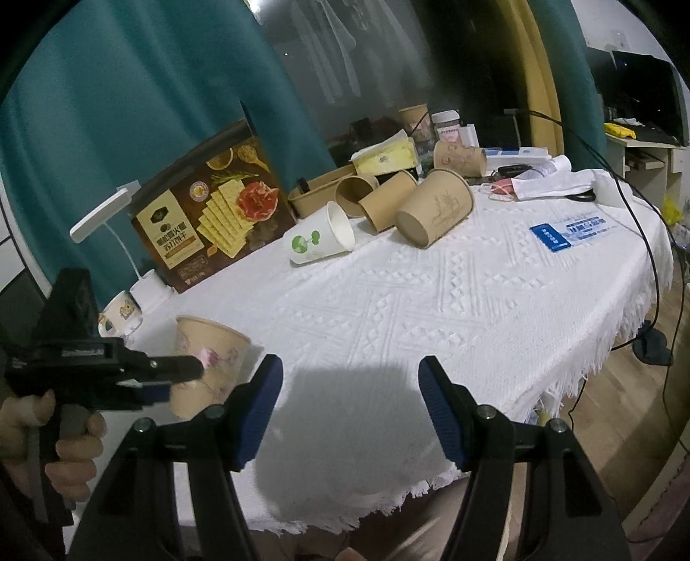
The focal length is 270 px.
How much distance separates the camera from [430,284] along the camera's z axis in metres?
0.25

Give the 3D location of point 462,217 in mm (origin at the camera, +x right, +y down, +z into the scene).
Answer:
(138, -86, 291)

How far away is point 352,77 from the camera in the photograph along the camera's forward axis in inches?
34.54

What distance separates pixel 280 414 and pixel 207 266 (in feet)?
1.42

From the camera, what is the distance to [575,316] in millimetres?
149

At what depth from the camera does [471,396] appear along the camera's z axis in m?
0.08

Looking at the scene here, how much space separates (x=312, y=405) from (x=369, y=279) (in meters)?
0.15

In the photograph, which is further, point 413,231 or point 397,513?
point 413,231

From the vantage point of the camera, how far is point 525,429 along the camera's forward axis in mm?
65

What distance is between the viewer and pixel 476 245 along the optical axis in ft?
0.86

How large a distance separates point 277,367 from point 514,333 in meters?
0.17

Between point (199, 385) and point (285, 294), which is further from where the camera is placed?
point (285, 294)

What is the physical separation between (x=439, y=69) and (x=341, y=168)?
827 mm

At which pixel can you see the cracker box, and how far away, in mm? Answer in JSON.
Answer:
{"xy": [207, 220], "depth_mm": 468}

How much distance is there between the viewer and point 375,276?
0.29 meters

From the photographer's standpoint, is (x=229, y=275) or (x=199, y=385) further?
(x=229, y=275)

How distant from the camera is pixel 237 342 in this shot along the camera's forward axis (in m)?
0.21

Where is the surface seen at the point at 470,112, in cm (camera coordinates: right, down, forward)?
(50.9, -73.6, 84.0)
